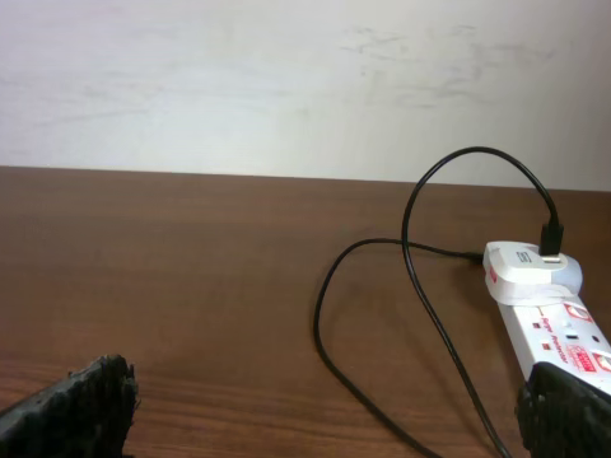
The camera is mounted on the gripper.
Seen from the camera, which is farther off, the surface at (x=79, y=65) or the surface at (x=21, y=372)?
(A) the surface at (x=21, y=372)
(B) the surface at (x=79, y=65)
B
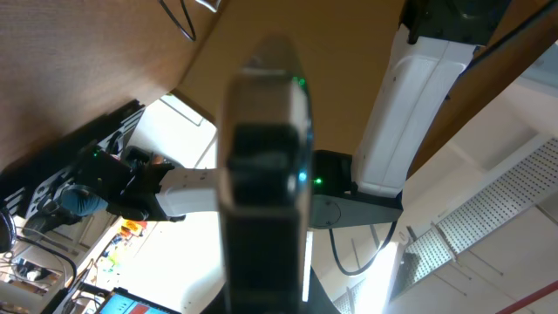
Seen from the camera, which is farther off, the surface at (x=486, y=215) or the surface at (x=217, y=93)?
(A) the surface at (x=217, y=93)
(B) the surface at (x=486, y=215)
B
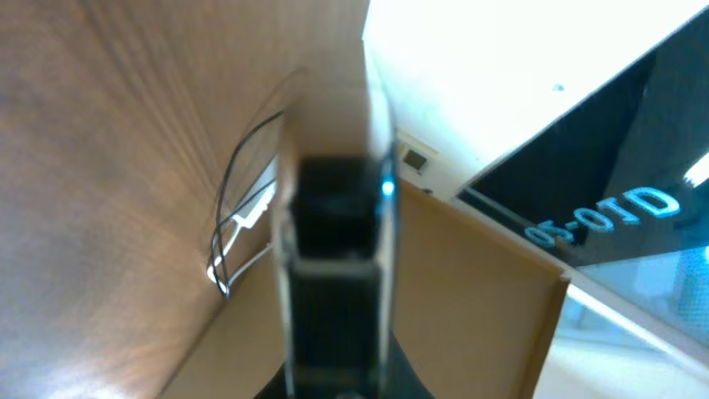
Seen from the camera, which is farther off, the surface at (x=153, y=190) or the surface at (x=535, y=170)?
(A) the surface at (x=153, y=190)
(B) the surface at (x=535, y=170)
B
